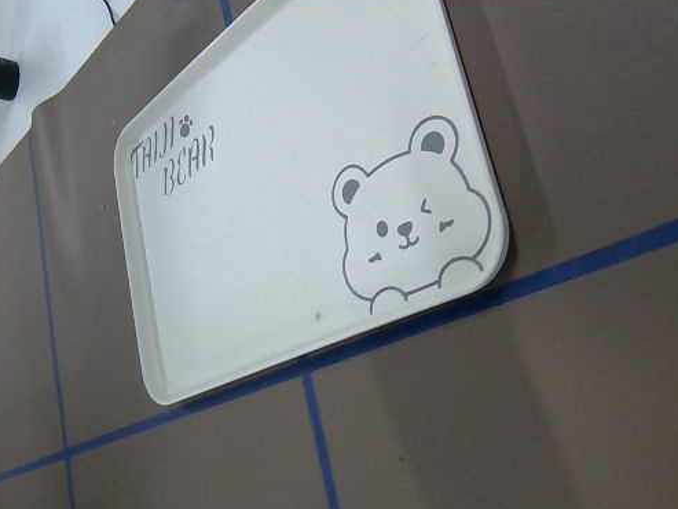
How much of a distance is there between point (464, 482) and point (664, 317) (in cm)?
14.6

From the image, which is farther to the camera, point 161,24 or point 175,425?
point 161,24

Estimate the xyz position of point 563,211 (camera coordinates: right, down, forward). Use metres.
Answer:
(0.116, -0.022, 0.325)

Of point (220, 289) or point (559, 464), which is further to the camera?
point (220, 289)

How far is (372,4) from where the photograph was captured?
42.3 cm

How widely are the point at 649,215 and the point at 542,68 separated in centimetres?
9.9

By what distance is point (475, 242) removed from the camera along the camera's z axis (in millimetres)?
356

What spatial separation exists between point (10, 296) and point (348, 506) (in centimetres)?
61.5

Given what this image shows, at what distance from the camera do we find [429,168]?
1.252ft

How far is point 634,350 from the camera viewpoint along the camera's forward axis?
11.68 inches

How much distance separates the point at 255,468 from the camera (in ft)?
1.595

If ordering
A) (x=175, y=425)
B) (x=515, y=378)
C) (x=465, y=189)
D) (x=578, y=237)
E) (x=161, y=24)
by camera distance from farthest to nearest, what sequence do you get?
(x=161, y=24) → (x=175, y=425) → (x=465, y=189) → (x=515, y=378) → (x=578, y=237)

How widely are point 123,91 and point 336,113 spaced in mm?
311

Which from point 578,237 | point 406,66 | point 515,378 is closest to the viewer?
point 578,237

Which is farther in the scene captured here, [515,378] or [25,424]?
[25,424]

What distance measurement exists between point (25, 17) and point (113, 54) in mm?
565

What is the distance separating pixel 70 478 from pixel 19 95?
2.300ft

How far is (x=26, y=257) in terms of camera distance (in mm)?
807

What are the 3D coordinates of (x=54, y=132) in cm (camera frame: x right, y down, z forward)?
(-33.4, -14.3, 76.6)

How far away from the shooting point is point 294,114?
1.540ft

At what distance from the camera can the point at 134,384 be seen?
61.5 cm

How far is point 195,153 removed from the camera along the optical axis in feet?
1.822

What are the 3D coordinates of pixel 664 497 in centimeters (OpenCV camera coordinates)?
(15.0, 11.2, 28.3)
